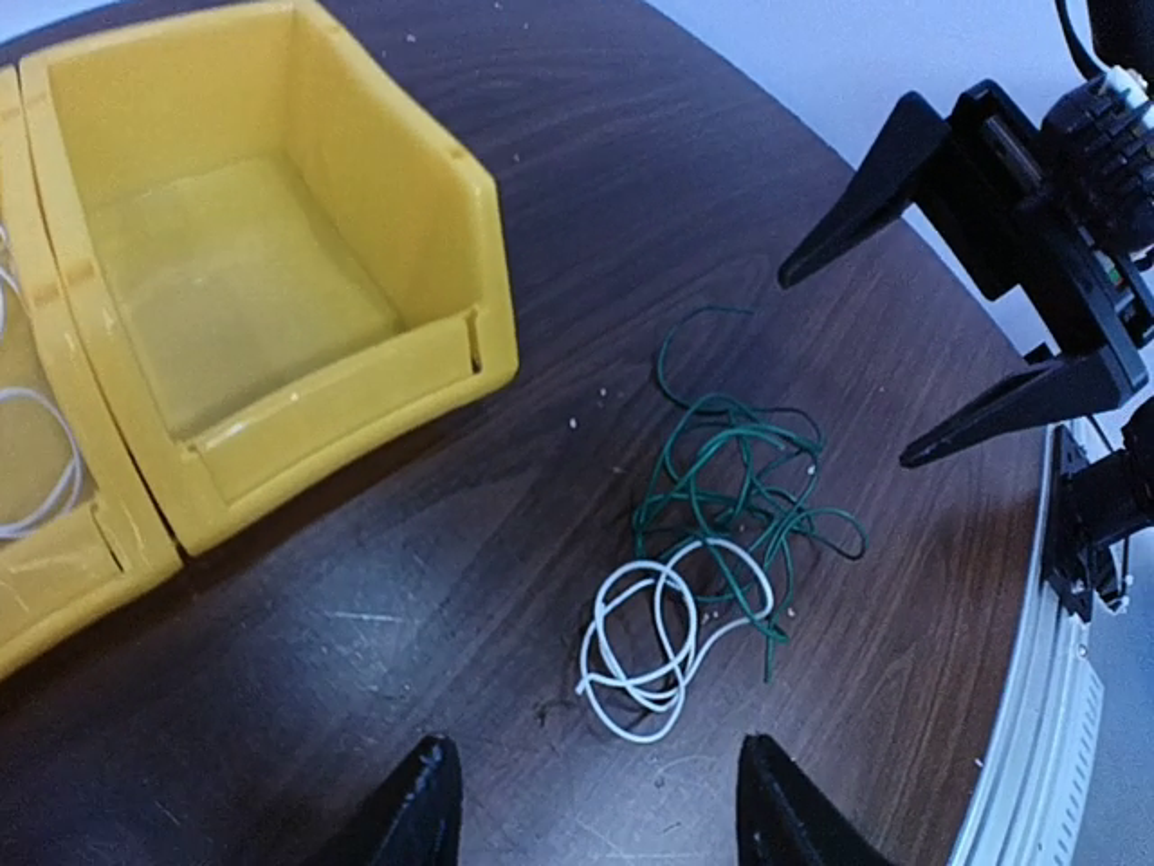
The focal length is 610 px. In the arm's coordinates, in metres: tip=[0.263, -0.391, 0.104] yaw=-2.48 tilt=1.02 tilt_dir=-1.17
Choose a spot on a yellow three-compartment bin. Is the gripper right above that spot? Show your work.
Yellow three-compartment bin: pixel (271, 293)
Going straight down, the gripper lands at: (481, 769)
Error right in the picture ≈ -0.102 m
Error up in the picture ≈ 0.153 m
Picture right, in the arm's axes = (cos(yaw), sin(yaw)) = (cos(-2.48), sin(-2.48)) = (-0.789, -0.614)
Picture up, in the arm's axes = (-sin(yaw), cos(yaw)) = (0.614, -0.789)
Move = error right · picture right + error up · picture up = -0.102 · (-0.789, -0.614) + 0.153 · (0.614, -0.789) = (0.174, -0.058) m
Goal = tip + move = (0.263, -0.391) + (0.174, -0.058) = (0.437, -0.449) m
Length of the move = √(0.174² + (-0.058)²) = 0.183 m
Lined up (within 0.02 m)? 0.183 ≥ 0.02, so no
